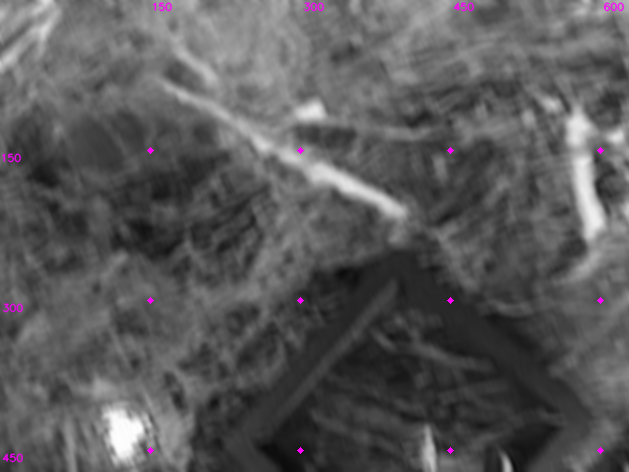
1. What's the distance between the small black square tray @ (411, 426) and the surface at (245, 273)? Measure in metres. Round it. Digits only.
0.06
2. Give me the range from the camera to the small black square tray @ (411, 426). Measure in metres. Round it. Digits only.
0.21
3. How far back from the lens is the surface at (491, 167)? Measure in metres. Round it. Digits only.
0.23
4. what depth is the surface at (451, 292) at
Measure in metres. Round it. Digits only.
0.20
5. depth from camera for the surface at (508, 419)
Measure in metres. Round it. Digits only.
0.21
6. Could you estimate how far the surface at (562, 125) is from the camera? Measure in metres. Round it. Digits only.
0.23
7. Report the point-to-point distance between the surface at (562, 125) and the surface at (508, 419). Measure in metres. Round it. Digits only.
0.09
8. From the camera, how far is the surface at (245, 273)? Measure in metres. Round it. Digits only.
0.23
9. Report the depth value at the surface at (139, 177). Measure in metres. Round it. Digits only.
0.24
